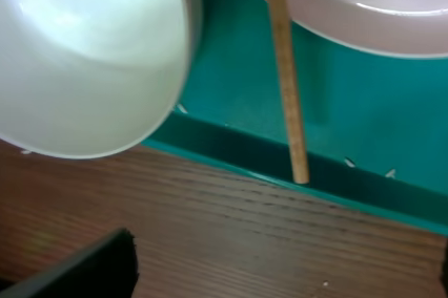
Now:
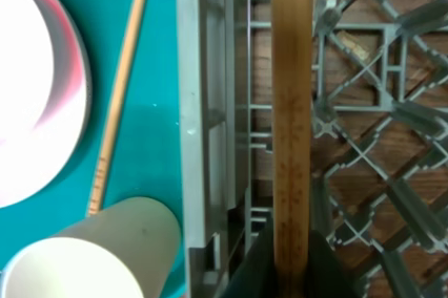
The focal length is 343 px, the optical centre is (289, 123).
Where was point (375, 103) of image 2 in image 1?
out of view
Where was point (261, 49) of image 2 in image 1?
out of view
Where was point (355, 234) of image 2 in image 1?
out of view
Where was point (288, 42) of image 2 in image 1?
moved
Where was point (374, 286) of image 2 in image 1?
out of view
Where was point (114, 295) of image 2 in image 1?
out of view
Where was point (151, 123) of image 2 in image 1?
out of view
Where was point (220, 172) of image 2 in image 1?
out of view
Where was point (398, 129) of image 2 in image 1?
out of view
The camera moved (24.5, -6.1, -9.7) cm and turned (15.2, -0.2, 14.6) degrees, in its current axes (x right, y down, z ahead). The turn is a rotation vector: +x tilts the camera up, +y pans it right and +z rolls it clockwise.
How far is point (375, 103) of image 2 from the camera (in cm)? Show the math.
In image 1: out of view, so can't triangulate
Depth by eye: about 22.7 cm
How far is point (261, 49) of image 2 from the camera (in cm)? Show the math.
In image 1: out of view, so can't triangulate
Depth by eye: about 22.9 cm
